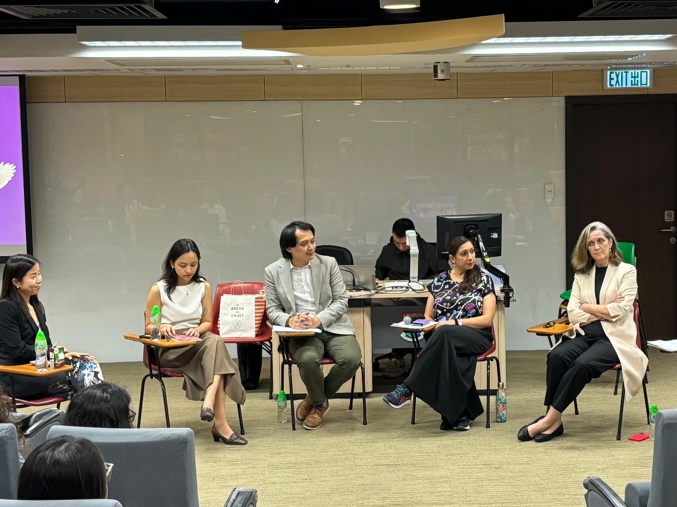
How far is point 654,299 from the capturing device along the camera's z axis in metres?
8.59

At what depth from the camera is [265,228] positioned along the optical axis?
8550 mm

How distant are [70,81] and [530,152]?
4395 mm

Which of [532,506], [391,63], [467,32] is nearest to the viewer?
[532,506]

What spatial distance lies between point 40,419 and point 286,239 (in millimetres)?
2363

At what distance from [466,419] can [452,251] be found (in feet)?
3.82

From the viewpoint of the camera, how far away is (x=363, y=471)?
5211mm

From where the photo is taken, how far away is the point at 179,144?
8.53 meters

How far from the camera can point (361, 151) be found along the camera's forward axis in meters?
8.44

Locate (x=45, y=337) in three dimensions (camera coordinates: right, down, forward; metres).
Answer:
(-1.71, 0.49, 5.37)

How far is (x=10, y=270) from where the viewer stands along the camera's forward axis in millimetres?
5361

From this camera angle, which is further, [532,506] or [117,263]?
[117,263]

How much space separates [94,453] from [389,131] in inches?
255

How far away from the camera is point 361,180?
8.46 metres

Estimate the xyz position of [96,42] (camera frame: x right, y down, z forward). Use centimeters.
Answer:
(-177, -156, 666)

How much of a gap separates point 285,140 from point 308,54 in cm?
206

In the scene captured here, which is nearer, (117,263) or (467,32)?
(467,32)

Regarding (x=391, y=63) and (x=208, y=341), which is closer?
(x=208, y=341)

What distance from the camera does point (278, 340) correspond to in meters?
6.39

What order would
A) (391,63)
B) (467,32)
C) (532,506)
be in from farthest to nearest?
1. (391,63)
2. (467,32)
3. (532,506)

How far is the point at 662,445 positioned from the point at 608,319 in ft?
10.2

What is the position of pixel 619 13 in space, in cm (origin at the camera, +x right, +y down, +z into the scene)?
(156, -134, 479)

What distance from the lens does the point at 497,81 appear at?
330 inches
